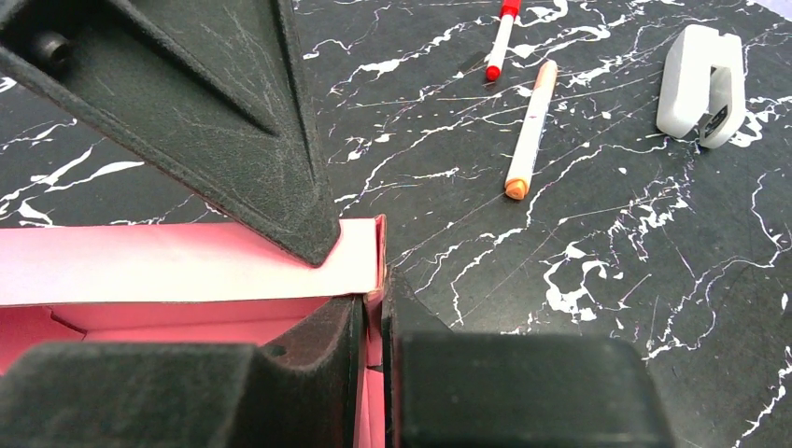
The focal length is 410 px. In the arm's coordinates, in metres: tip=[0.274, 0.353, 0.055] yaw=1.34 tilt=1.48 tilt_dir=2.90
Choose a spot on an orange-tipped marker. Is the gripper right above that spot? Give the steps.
Orange-tipped marker: pixel (523, 159)
Going straight down, the gripper lands at: (375, 276)
Gap right in the picture ≈ 0.084 m
Gap up in the picture ≈ 0.093 m
Picture right, in the arm's axes = (cos(yaw), sin(yaw)) = (cos(1.34), sin(1.34)) = (0.229, 0.973)
Picture up, in the arm's axes = (-sin(yaw), cos(yaw)) = (-0.973, 0.229)
Move = gap right × picture right + gap up × picture up = 0.084 × (0.229, 0.973) + 0.093 × (-0.973, 0.229) = (-0.071, 0.103) m
Goal = tip + move = (0.274, 0.353) + (-0.071, 0.103) = (0.203, 0.456) m
Distance to move = √((-0.071)² + 0.103²) = 0.125 m
Lined up (within 0.02 m)? 0.125 ≥ 0.02, so no
